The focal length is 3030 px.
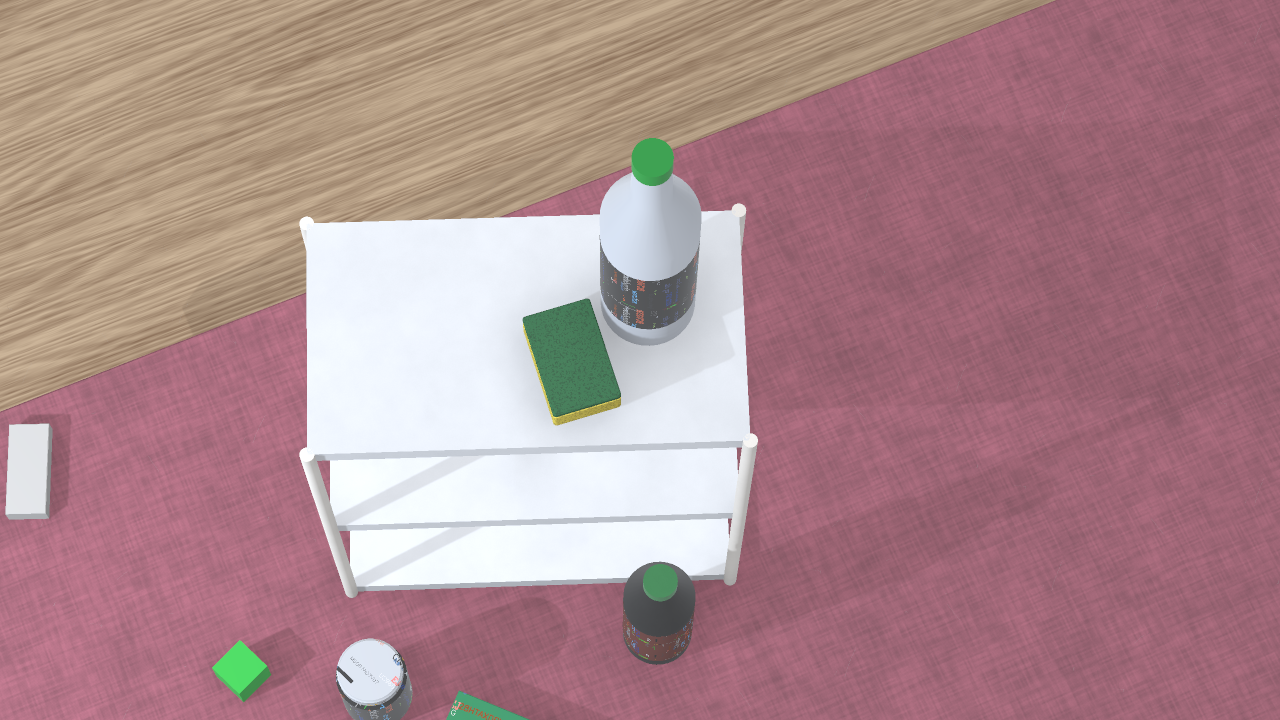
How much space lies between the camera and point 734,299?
243.7 cm

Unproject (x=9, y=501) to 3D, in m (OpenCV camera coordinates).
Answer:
(-0.584, 0.131, 2.810)

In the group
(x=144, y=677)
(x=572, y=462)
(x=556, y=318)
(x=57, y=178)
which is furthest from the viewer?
(x=57, y=178)

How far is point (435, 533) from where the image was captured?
2806mm

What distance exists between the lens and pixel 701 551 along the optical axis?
280.3 cm

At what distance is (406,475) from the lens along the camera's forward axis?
2.605m

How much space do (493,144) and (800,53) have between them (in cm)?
40.6

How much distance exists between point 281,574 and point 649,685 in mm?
356

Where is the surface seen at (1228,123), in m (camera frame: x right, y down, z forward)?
(0.575, -0.231, 2.964)

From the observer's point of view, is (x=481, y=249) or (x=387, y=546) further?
(x=387, y=546)

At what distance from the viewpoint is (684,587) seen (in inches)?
104.65

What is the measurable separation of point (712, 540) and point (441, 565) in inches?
9.89

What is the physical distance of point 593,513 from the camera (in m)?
2.596

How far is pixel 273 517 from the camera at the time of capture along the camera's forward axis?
2828 millimetres

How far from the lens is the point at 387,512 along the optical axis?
102.15 inches

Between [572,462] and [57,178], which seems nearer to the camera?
[572,462]

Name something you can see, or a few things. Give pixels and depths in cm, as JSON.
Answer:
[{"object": "jar", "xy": [373, 681], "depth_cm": 267.4}, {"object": "sponge", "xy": [571, 361], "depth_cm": 238.8}]

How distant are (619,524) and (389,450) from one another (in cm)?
46.1
